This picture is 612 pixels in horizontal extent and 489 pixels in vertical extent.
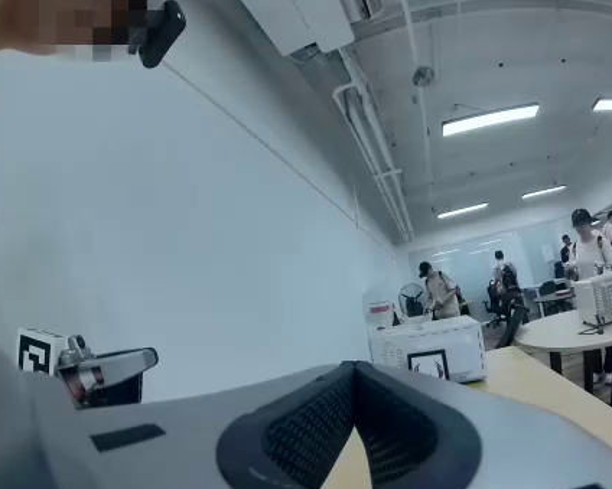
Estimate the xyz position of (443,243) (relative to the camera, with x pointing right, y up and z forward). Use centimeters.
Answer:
(361.2, 7.0, 500.3)

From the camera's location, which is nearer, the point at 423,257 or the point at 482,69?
the point at 482,69

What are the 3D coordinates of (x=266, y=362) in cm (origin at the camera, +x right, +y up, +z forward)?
(-18.3, -49.4, 86.2)

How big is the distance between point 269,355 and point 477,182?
6.164 metres

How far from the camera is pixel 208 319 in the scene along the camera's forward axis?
28.10 inches

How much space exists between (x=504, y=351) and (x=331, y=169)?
223.9cm

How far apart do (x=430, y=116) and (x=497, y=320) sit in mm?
4945

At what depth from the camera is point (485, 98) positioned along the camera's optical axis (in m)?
2.205

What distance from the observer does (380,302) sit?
6.886 feet

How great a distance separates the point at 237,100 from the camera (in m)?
1.133

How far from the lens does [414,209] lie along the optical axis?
547.5cm

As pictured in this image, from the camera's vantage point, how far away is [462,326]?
26.99 inches

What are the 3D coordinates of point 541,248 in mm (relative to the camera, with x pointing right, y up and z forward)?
(5992, -27, 3596)

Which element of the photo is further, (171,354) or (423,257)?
(423,257)

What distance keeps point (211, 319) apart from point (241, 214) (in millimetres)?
476

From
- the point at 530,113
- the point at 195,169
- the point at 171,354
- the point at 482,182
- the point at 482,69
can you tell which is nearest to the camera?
the point at 171,354

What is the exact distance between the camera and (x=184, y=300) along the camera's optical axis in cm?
65.9

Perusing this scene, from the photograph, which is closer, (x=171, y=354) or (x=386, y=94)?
(x=171, y=354)

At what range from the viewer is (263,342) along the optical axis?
892 millimetres

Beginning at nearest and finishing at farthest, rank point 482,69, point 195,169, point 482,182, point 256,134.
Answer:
1. point 195,169
2. point 256,134
3. point 482,69
4. point 482,182

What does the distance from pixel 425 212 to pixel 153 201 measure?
237.78 inches

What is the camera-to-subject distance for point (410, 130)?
10.072ft

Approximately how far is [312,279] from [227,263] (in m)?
0.661
